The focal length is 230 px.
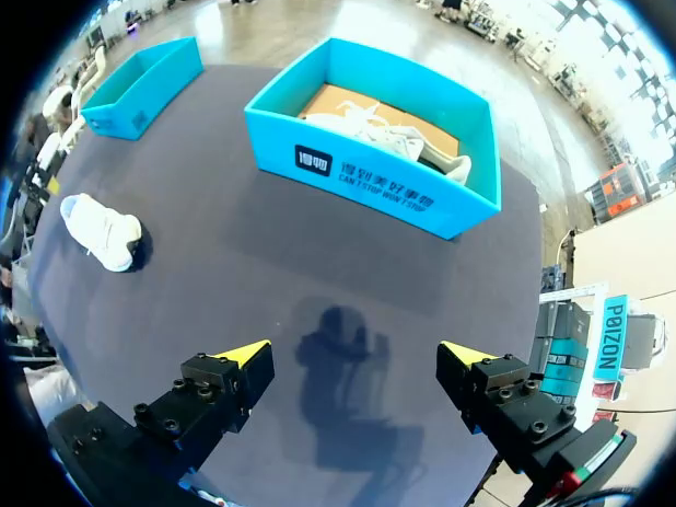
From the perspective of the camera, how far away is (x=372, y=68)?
371mm

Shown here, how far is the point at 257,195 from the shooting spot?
364mm

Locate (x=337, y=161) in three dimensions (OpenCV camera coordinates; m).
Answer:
(-0.002, -0.124, 0.294)

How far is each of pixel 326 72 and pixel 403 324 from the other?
1.814 feet

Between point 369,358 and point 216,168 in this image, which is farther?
point 216,168

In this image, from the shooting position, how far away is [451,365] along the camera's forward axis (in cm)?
9.2

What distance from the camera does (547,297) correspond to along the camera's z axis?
0.911 metres

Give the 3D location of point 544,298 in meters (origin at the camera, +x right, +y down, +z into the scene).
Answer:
(1.212, 0.257, 0.935)

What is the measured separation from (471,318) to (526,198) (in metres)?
0.395

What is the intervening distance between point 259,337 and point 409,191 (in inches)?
11.81

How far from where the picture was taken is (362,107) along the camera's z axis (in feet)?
1.430

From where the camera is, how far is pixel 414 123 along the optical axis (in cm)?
44.6

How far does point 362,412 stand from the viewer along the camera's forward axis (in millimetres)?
297

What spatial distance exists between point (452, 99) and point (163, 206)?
2.034ft

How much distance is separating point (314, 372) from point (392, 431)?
0.565 ft

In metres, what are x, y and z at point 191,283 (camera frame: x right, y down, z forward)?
(-0.236, 0.045, 0.315)

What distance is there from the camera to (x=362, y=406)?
0.299 m

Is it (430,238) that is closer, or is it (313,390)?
(313,390)

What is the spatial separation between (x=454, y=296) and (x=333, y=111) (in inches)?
17.31

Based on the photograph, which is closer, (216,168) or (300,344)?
(300,344)

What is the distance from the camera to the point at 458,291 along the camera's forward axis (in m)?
0.366
